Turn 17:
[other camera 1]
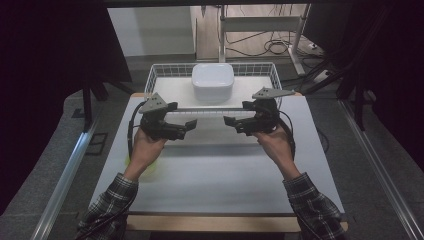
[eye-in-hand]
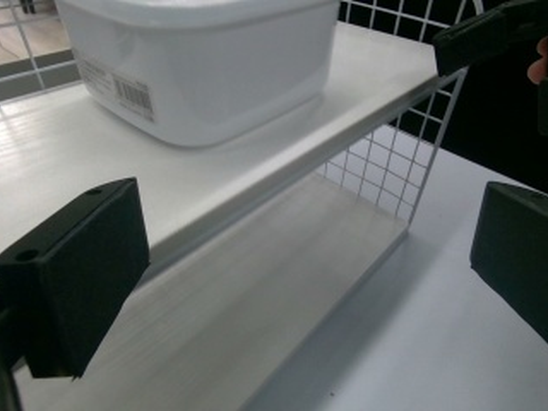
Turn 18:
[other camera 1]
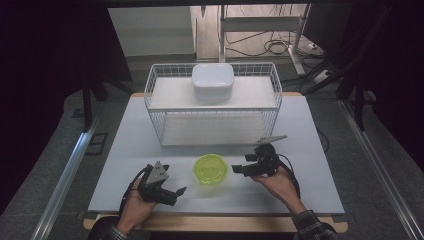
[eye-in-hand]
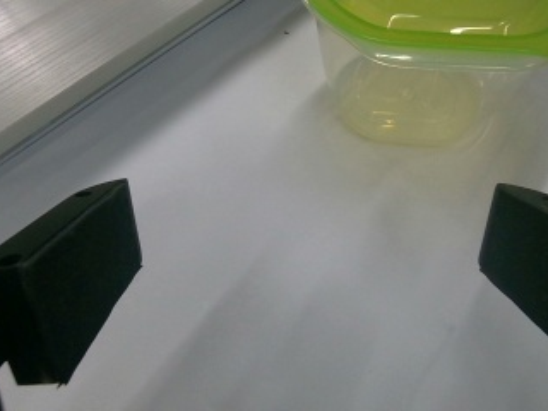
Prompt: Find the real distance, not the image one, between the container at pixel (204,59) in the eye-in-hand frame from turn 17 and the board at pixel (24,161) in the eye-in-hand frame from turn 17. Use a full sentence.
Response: The estimated distance from the board at pixel (24,161) in the eye-in-hand frame from turn 17 to the container at pixel (204,59) in the eye-in-hand frame from turn 17 is 3.8 inches.

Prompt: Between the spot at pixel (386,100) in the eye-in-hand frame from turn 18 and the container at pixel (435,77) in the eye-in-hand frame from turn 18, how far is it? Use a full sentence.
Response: The actual distance between the container at pixel (435,77) in the eye-in-hand frame from turn 18 and the spot at pixel (386,100) in the eye-in-hand frame from turn 18 is close to 1.2 inches.

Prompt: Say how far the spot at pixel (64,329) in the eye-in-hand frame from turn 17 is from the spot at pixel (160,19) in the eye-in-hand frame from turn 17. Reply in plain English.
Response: Straight-line distance, the spot at pixel (64,329) in the eye-in-hand frame from turn 17 to the spot at pixel (160,19) in the eye-in-hand frame from turn 17: 4.5 inches.

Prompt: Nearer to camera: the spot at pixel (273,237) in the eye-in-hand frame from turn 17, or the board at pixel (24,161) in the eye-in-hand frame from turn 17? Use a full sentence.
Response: Between the spot at pixel (273,237) in the eye-in-hand frame from turn 17 and the board at pixel (24,161) in the eye-in-hand frame from turn 17, the one more in the foreground is the board at pixel (24,161) in the eye-in-hand frame from turn 17.

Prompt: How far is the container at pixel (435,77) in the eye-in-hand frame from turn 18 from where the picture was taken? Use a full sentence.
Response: The distance between the lens and the container at pixel (435,77) in the eye-in-hand frame from turn 18 is 7.3 inches.

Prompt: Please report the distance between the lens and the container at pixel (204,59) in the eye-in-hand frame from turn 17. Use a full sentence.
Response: The range from the camera to the container at pixel (204,59) in the eye-in-hand frame from turn 17 is 5.8 inches.

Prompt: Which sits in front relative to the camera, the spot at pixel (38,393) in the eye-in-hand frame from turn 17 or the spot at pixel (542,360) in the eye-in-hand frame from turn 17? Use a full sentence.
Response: Of the spot at pixel (38,393) in the eye-in-hand frame from turn 17 and the spot at pixel (542,360) in the eye-in-hand frame from turn 17, the shallower in depth is the spot at pixel (38,393) in the eye-in-hand frame from turn 17.

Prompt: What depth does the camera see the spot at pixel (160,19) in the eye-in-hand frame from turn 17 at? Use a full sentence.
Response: Seen from the camera, the spot at pixel (160,19) in the eye-in-hand frame from turn 17 lies at a depth of 5.3 inches.

